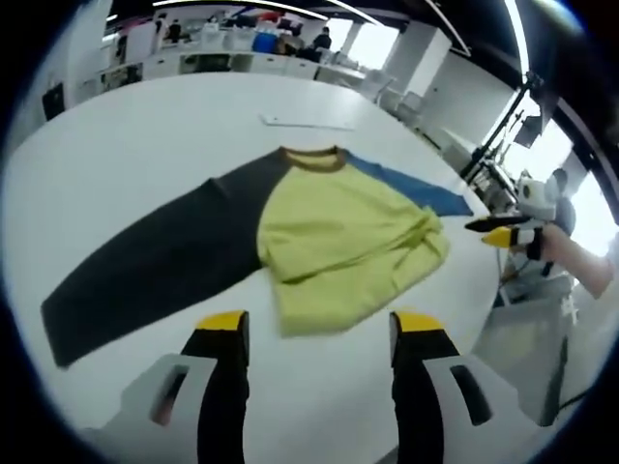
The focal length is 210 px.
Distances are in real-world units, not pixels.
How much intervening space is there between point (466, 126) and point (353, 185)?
16.109 feet

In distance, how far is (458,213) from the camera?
452 mm

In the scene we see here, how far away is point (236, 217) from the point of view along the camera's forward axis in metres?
0.227

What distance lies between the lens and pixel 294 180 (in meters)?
0.302

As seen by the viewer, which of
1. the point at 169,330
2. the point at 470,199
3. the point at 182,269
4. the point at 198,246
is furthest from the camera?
the point at 470,199

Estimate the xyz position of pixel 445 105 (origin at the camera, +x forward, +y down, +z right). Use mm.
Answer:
(3491, -2840, 2988)

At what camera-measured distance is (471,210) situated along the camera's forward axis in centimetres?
50.8

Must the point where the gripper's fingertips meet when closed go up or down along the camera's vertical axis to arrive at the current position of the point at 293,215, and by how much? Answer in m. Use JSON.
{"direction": "up", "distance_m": 0.066}

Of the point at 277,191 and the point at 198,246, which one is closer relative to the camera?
the point at 198,246

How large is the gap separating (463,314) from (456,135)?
9.056ft

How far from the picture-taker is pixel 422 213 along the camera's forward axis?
36.0 cm

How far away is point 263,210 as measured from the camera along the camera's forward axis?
0.809ft

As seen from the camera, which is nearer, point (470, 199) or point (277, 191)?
point (277, 191)

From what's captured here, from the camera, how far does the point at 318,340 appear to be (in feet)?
0.569

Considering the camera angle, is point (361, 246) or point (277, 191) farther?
point (277, 191)

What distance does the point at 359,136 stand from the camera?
0.521m

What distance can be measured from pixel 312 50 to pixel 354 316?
281.0 centimetres

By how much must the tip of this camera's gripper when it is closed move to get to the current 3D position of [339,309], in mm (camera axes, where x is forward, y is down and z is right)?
(68, 32, 25)

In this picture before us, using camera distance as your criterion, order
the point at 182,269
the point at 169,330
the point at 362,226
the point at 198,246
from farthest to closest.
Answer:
the point at 362,226 > the point at 198,246 > the point at 182,269 > the point at 169,330

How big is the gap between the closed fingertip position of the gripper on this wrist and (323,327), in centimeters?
7.3

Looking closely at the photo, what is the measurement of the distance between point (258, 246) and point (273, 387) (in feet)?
0.466

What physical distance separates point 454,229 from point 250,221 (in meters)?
0.421

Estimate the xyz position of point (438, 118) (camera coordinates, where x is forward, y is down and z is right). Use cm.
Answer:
(376.7, -259.0, 287.9)

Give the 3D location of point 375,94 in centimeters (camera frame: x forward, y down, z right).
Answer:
(206.4, -162.8, 71.1)

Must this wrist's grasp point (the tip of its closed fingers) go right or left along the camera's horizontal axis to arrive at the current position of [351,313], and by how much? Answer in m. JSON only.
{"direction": "right", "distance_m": 0.037}

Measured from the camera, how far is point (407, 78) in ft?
10.044

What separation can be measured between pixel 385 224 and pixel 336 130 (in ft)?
1.087
